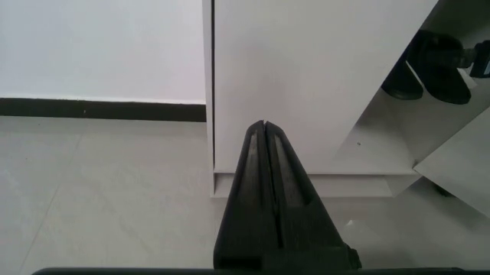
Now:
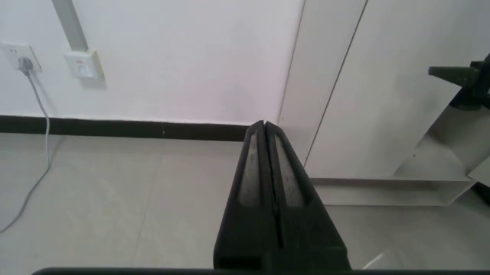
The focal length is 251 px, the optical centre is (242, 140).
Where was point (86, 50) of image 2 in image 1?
out of view
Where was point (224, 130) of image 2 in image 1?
[151, 108]
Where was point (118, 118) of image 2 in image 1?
[23, 94]
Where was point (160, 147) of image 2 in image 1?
[78, 127]
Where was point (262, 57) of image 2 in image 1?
[174, 19]
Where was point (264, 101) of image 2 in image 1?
[191, 75]
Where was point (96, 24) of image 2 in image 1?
out of view
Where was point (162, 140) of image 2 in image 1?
[82, 120]
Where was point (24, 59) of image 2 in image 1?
out of view
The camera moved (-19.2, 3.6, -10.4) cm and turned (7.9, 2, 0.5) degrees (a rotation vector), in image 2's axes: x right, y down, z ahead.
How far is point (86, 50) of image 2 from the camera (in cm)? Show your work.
Same point in image 1: out of view, so can't triangulate
Depth by eye ≈ 54.2 cm
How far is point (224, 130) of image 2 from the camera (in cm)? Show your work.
Same point in image 1: (151, 108)
Lens distortion: small
Corrected for the turn = (151, 108) rotated by (-7.9, -2, -0.5) degrees = (142, 143)
Shift in x = 142 - 224 = -82 px
Pixels from centre = 142 - 242 = -100 px
Depth = (focal length × move right - pixels from centre × move ahead) / shift = (251 × (-19.2) - (-100) × (-10.4)) / (-82) = (-4819.2 - 1040) / (-82) = -5859.2 / (-82) = 71.5 cm
